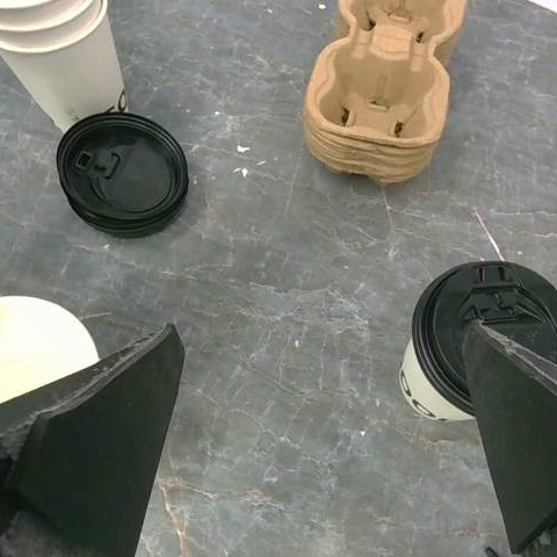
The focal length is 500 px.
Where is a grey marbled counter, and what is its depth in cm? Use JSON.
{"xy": [302, 267], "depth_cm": 40.2}
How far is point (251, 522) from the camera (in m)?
0.325
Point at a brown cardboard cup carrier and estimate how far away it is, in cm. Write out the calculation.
Pixel: (383, 87)
Endpoints: (313, 72), (449, 96)
Apparent span = sqrt((449 - 313)^2 + (96 - 72)^2) = 138 px
Real span: about 10.5 cm
Depth = focal length * real span / apparent span = 500 * 10.5 / 138 = 38.0 cm
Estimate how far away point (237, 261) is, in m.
0.399
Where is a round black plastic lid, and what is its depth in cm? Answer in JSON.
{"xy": [535, 330], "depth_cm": 27.0}
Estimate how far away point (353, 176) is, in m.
0.442
